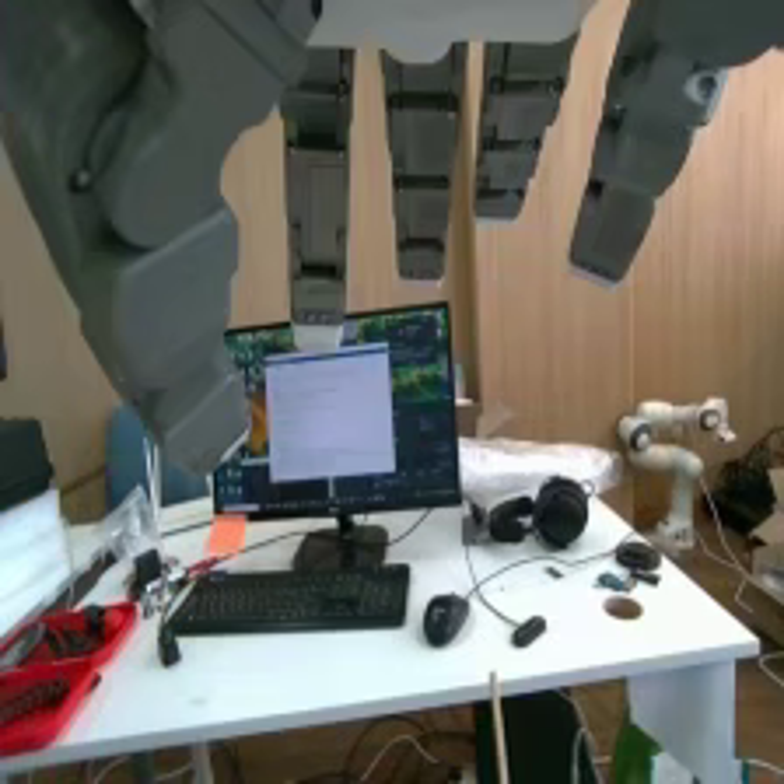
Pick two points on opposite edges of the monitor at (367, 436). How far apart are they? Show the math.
Real size ≈ 45.9 cm
Edge pixels: (246, 445), (456, 430)
Size in the image = √((456 - 246)² + (445 - 430)²) = 211 px
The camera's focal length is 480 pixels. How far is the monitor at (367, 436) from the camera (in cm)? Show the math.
Depth = focal length · real size / size in the image = 480 · 45.9 / 211 = 104.4 cm
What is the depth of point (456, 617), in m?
0.785
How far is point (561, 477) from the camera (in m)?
1.033
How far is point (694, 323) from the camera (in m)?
2.773
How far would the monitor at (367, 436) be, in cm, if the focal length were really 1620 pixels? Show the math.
Depth = focal length · real size / size in the image = 1620 · 45.9 / 211 = 352.4 cm
